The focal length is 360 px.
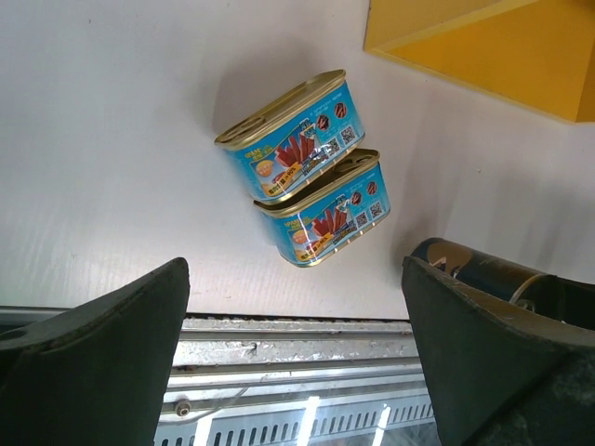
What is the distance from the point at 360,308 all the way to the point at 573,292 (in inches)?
6.89

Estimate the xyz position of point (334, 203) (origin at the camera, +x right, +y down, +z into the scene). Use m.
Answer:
(0.024, -0.014, 0.259)

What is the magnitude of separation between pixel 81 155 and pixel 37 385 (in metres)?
0.200

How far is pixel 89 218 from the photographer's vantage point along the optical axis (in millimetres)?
235

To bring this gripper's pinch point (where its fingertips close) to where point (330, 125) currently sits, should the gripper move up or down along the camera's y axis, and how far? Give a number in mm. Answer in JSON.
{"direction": "up", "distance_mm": 85}

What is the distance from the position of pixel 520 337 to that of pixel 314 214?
0.187 meters

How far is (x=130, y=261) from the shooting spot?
25.1cm

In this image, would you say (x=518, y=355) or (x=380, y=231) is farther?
(x=380, y=231)

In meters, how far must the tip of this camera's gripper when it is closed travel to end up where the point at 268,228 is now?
0.141

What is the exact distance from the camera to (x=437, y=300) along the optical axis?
0.371 feet

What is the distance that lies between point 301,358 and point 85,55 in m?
0.288

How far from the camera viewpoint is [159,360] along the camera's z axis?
117 mm

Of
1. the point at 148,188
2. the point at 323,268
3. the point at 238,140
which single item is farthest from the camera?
the point at 323,268

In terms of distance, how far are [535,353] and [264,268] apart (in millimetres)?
246

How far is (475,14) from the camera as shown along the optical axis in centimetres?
21.6

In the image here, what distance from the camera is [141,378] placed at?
104 mm

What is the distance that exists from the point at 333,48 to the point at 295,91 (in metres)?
0.052

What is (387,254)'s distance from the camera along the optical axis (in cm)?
36.3

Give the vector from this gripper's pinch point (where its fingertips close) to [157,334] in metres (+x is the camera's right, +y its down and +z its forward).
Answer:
(-0.044, 0.017, -0.033)

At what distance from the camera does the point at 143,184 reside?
24.6 centimetres

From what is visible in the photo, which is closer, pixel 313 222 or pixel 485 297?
pixel 485 297

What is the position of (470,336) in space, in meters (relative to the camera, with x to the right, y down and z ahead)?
(0.044, 0.029, 0.092)

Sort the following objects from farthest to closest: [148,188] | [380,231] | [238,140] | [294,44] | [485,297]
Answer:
[380,231]
[294,44]
[148,188]
[238,140]
[485,297]

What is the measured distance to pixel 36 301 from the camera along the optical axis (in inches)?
9.01

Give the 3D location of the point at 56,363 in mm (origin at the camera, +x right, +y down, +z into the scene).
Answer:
(-46, 27, 68)

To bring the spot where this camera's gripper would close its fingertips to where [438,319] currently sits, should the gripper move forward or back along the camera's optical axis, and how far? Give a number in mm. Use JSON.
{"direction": "back", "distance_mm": 36}

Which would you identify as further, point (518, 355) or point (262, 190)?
point (262, 190)
